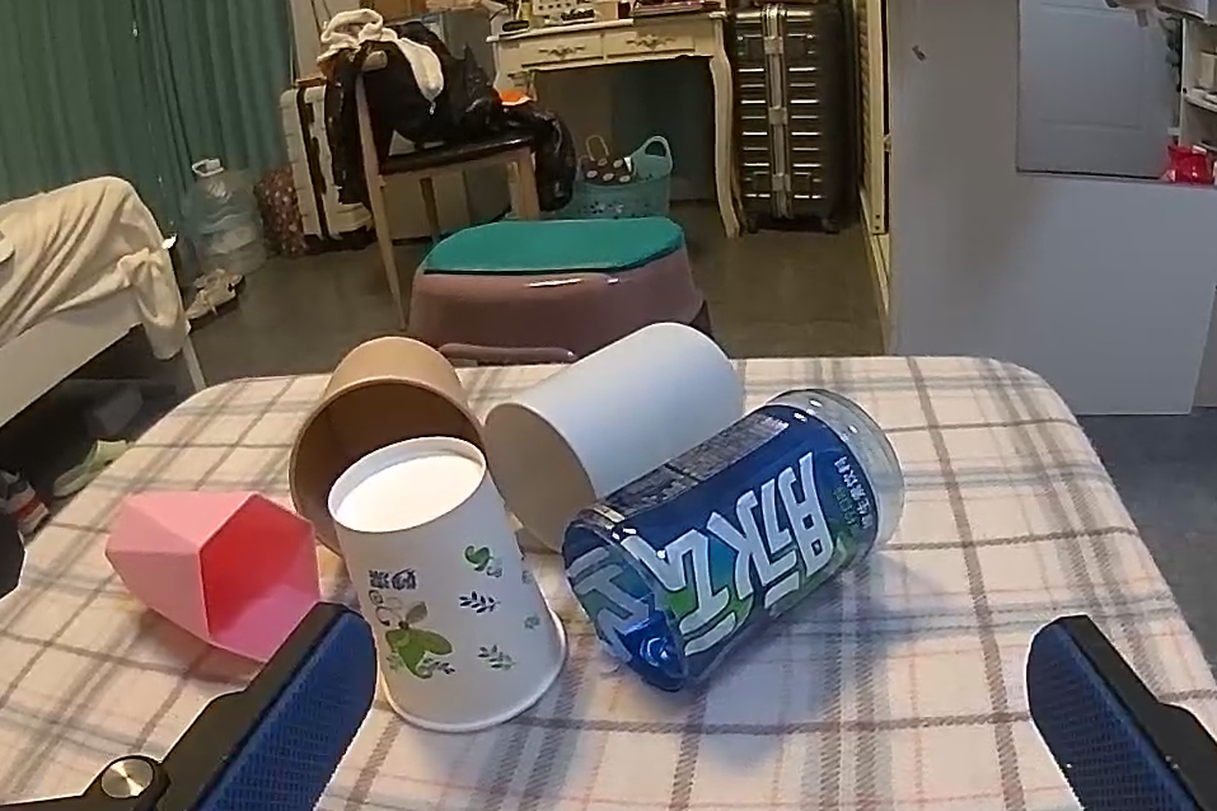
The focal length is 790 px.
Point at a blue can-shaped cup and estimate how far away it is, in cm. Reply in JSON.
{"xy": [738, 552], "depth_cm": 23.5}
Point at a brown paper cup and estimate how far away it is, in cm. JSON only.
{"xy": [383, 409], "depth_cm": 33.9}
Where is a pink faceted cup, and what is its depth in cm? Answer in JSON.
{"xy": [218, 563], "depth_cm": 24.3}
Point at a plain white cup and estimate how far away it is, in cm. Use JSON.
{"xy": [611, 409], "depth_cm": 30.4}
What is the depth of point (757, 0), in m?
2.143
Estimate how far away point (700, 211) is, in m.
2.562
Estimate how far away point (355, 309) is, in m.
2.122
